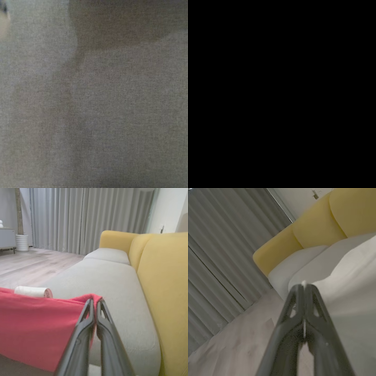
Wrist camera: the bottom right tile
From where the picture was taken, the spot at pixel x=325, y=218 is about 153 centimeters away.
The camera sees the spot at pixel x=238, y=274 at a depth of 344 centimeters.
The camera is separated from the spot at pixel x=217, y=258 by 337 centimeters.
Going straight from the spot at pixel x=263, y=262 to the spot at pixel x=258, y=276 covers 88 centimeters.
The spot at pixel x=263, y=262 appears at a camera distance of 264 centimeters.
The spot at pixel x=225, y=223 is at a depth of 333 centimeters.
